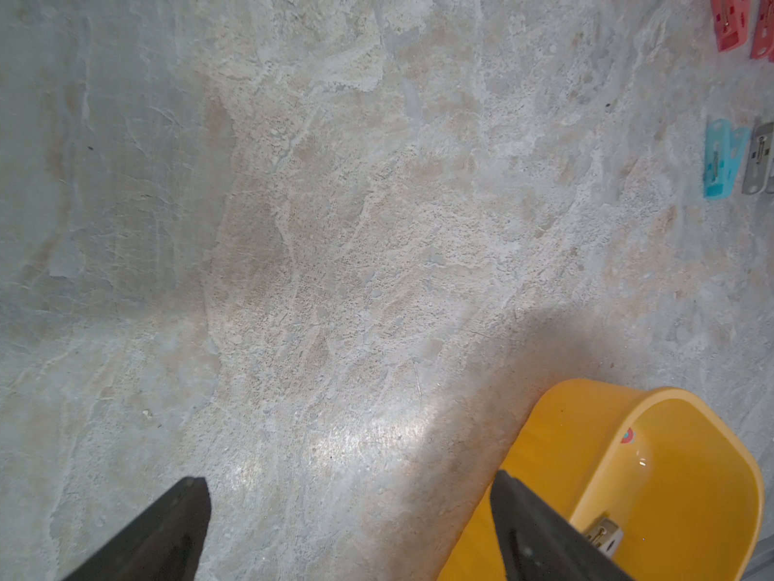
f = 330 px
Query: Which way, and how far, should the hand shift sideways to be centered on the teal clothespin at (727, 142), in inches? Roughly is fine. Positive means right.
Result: +12
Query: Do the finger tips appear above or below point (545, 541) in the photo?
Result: above
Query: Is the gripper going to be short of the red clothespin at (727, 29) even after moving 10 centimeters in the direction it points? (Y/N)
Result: Y
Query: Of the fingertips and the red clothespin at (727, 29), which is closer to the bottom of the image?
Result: the fingertips
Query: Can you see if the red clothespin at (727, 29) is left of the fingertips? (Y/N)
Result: N
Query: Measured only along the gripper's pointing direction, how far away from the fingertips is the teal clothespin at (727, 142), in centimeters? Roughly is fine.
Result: 24
